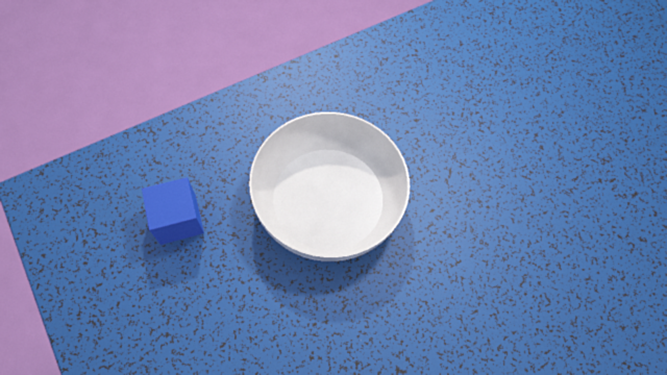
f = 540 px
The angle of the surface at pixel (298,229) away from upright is 90 degrees.
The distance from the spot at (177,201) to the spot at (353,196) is 16.6 centimetres.
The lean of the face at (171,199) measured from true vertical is 90 degrees.
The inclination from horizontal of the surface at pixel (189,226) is 90 degrees.
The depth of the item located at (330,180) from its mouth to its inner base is 4.1 centimetres.
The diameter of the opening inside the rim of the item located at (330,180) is 14.3 centimetres.
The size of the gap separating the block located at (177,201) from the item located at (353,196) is 5.0 centimetres.
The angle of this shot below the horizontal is 66 degrees.
